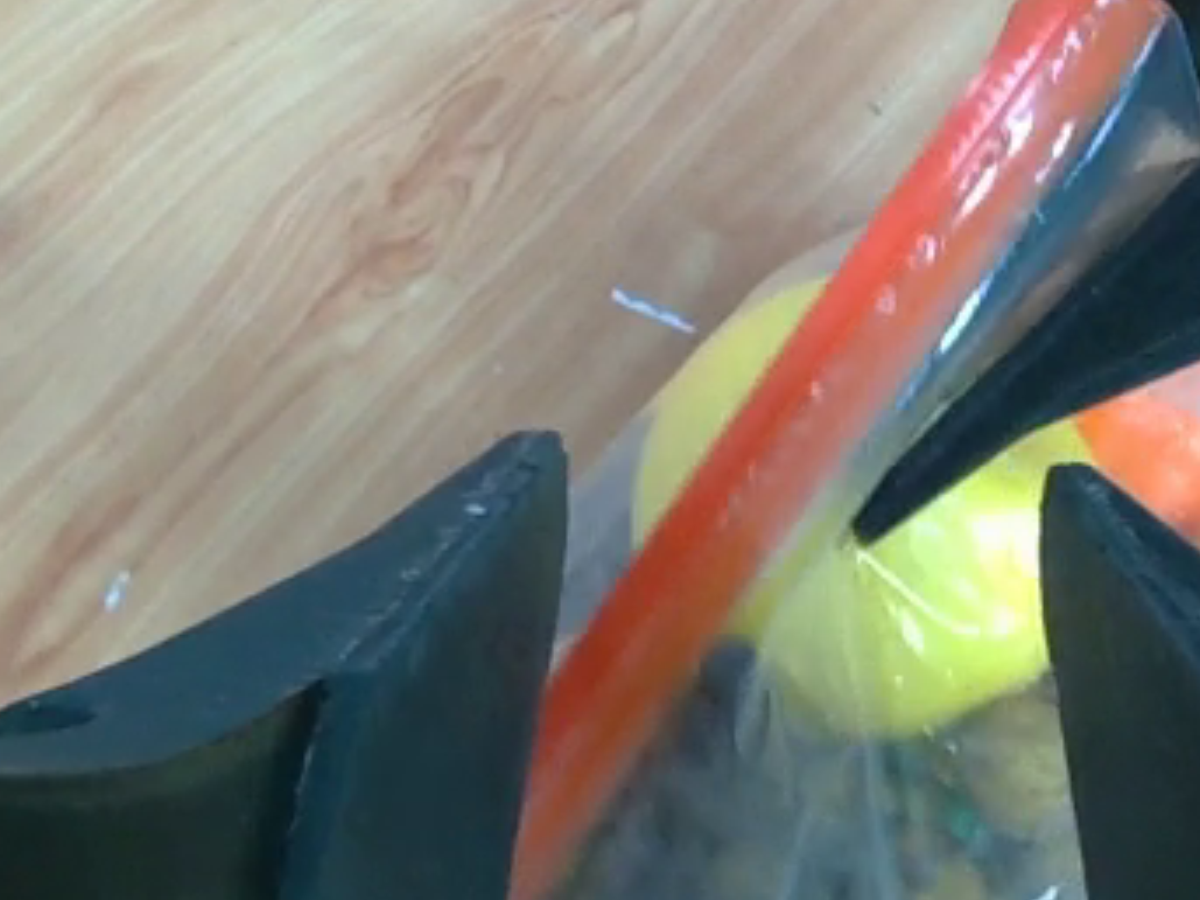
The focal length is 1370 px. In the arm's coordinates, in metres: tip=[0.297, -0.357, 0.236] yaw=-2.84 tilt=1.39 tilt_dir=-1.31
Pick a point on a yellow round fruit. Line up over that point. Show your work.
Yellow round fruit: at (890, 639)
Going straight down, the gripper lands at: (608, 810)
Error right in the picture ≈ 0.025 m
Error up in the picture ≈ -0.001 m
Picture right, in the arm's axes = (cos(yaw), sin(yaw)) = (cos(-2.84), sin(-2.84)) = (-0.955, -0.297)
Picture up, in the arm's axes = (-sin(yaw), cos(yaw)) = (0.297, -0.955)
Move = error right * picture right + error up * picture up = 0.025 * (-0.955, -0.297) + (-0.001) * (0.297, -0.955) = (-0.024, -0.006) m
Target = tip + move = (0.297, -0.357) + (-0.024, -0.006) = (0.273, -0.363) m
Distance to move = sqrt((-0.024)^2 + (-0.006)^2) = 0.025 m
Already lined up (within 0.02 m)? 0.025 >= 0.02, so no
